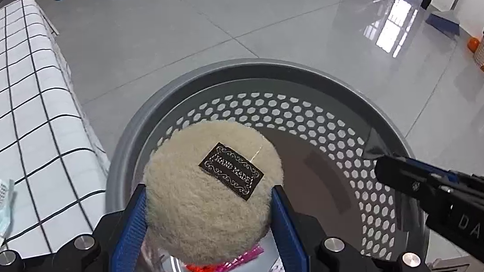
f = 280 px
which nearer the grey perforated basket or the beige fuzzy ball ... The beige fuzzy ball.
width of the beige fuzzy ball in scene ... 5cm.
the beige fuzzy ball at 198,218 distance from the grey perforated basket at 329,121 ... 23cm.
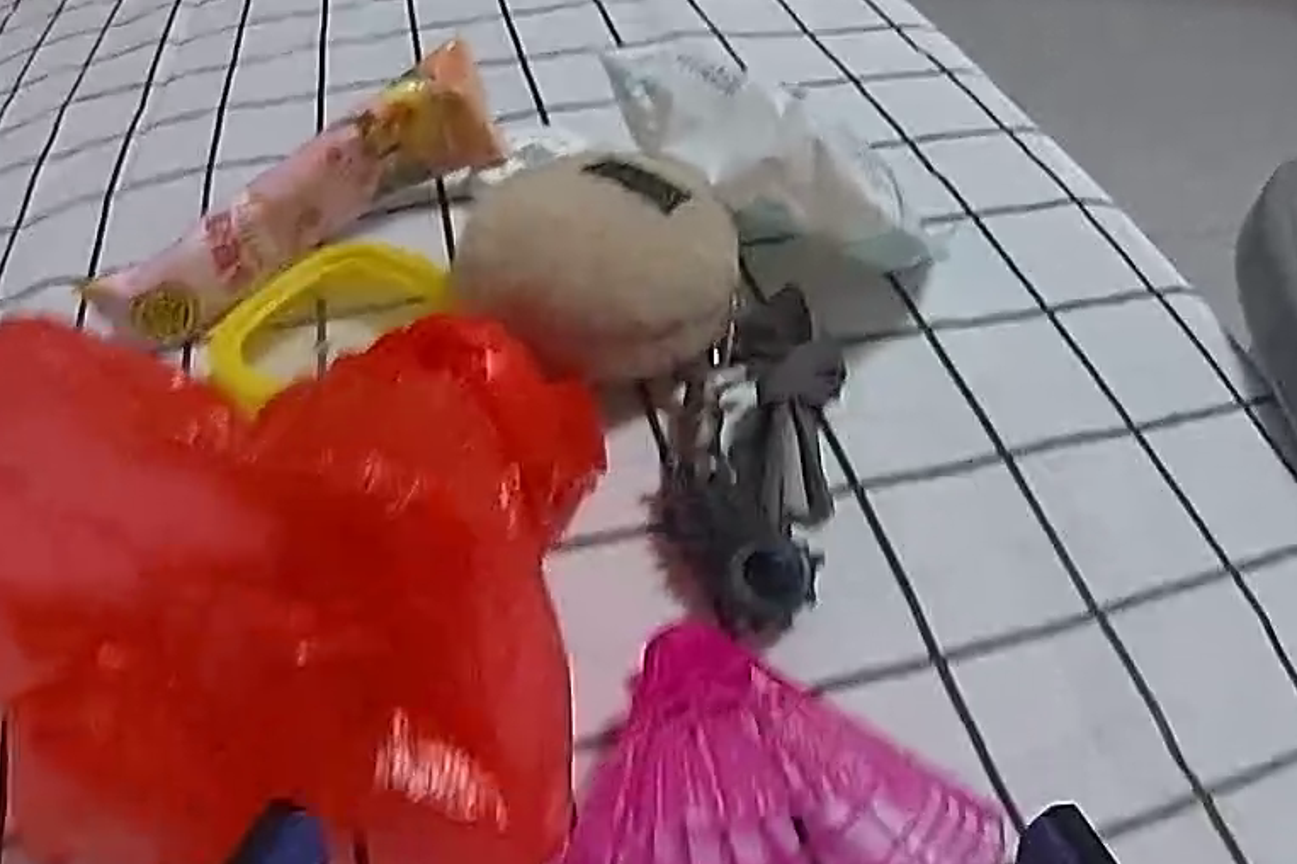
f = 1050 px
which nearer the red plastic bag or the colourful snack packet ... The red plastic bag.
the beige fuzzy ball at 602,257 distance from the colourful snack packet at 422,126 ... 10cm.
